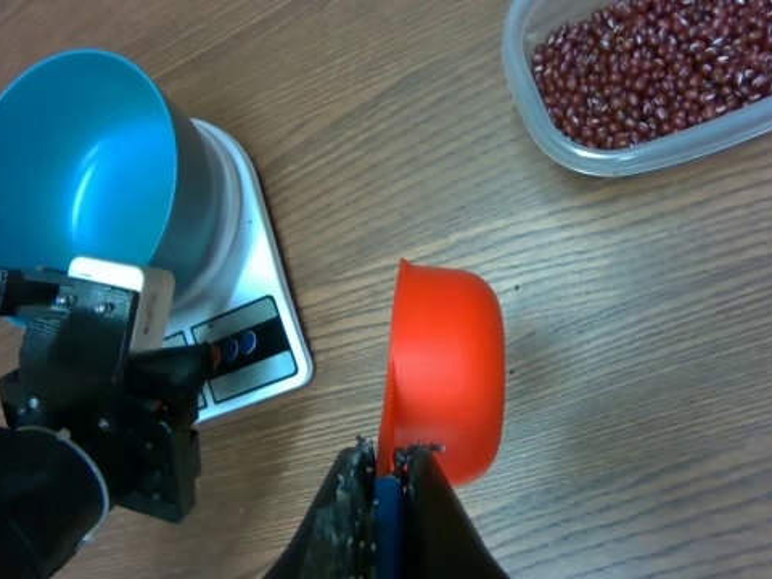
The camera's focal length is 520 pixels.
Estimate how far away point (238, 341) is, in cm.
35.2
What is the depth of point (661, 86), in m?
0.260
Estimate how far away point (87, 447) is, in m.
0.234
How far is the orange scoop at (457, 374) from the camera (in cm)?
13.4
